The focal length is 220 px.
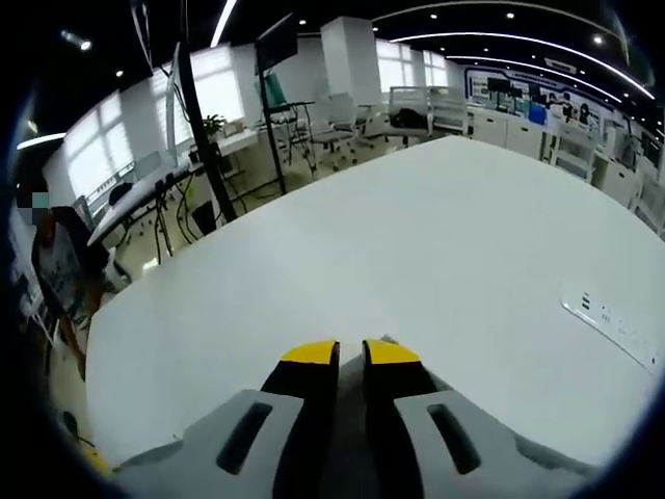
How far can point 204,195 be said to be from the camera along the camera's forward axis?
6.312ft

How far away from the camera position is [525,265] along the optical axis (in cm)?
19.8

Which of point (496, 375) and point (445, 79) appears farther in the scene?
point (445, 79)

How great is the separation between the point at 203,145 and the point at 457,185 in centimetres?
56.1

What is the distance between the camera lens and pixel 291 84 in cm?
331.6

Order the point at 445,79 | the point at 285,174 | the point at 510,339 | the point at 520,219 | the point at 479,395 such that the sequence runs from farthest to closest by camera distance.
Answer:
1. the point at 445,79
2. the point at 285,174
3. the point at 520,219
4. the point at 510,339
5. the point at 479,395

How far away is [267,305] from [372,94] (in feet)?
14.141

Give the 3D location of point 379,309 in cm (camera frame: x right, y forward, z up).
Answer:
(3.2, 19.3, -5.9)

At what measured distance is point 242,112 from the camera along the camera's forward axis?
3.193 m

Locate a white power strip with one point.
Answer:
(613, 324)

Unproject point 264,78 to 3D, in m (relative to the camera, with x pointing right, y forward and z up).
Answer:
(-0.547, 1.108, 1.130)

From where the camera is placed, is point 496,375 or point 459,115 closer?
point 496,375

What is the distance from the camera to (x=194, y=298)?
221 mm

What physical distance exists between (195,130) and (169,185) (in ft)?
0.552

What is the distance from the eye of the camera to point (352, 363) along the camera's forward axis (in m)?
0.153

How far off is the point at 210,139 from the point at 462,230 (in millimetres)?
2767

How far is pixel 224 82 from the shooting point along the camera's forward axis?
268.4cm

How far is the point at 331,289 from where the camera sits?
8.59 inches
